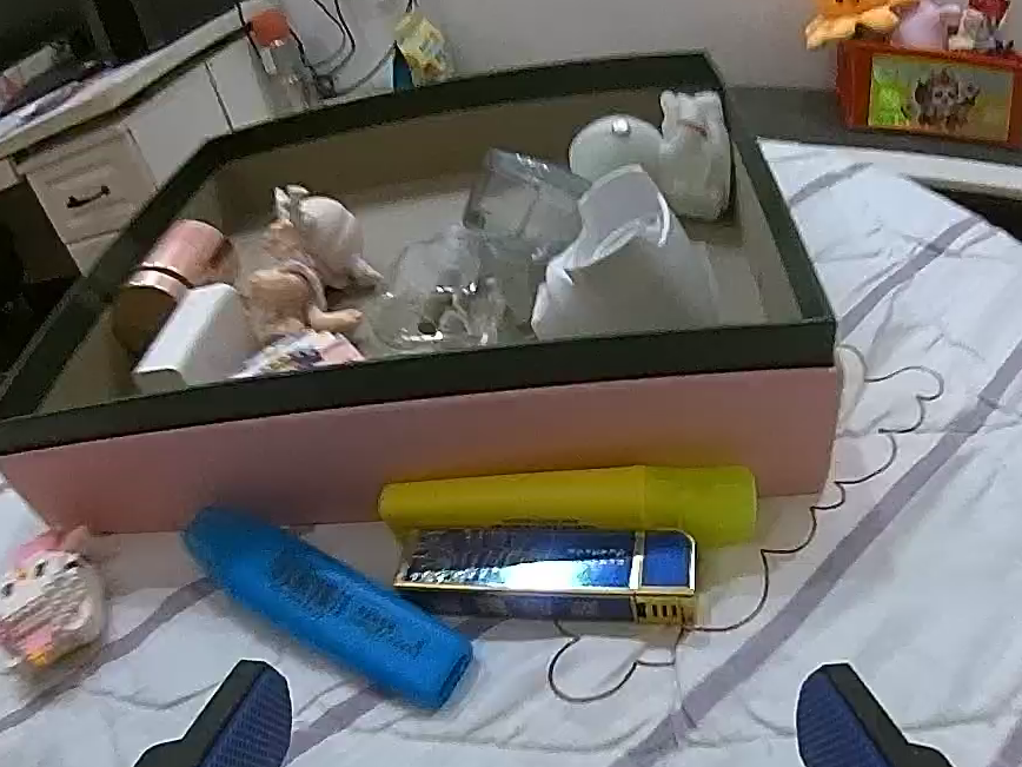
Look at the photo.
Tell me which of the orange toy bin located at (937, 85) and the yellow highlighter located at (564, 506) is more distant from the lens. the orange toy bin
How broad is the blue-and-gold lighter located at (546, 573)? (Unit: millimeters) 24 millimeters
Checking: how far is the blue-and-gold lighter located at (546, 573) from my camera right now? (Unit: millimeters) 182 millimeters
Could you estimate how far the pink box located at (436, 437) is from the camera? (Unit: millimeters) 189 millimeters
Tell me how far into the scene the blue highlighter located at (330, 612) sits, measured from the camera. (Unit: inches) 7.3 inches
